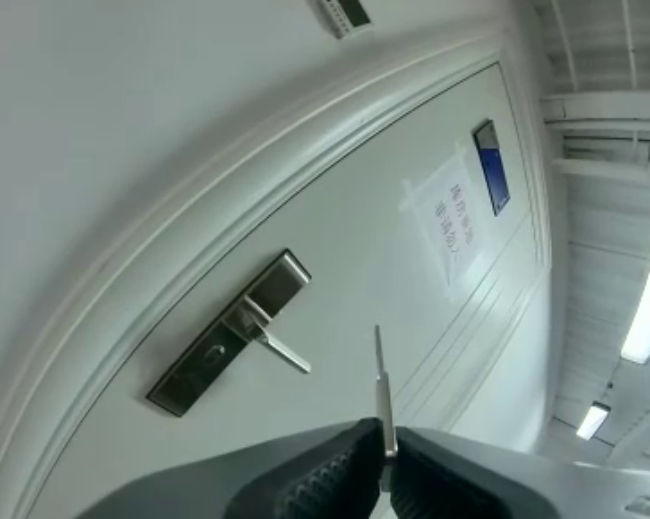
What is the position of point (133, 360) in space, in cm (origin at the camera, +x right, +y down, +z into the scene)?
(-28.4, 13.6, 35.1)

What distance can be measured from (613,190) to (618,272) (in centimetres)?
58.4

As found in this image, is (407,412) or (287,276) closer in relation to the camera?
(287,276)

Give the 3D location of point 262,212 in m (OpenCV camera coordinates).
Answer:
(-0.094, -0.072, 0.415)

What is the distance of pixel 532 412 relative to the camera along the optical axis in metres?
1.622

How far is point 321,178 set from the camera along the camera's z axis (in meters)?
0.456

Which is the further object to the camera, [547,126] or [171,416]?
[547,126]

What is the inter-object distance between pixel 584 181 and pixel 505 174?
2.837 ft

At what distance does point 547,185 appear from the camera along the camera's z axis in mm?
945

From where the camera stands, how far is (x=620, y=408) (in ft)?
4.766

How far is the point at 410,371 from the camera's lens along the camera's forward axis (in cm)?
66.3

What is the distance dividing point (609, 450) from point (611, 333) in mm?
2025

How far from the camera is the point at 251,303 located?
0.425 m

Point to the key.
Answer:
[384, 385]

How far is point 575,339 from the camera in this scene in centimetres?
161.2

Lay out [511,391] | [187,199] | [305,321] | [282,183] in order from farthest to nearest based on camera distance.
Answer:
1. [511,391]
2. [305,321]
3. [282,183]
4. [187,199]

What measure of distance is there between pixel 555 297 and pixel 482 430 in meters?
0.968

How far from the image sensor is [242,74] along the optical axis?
0.366m
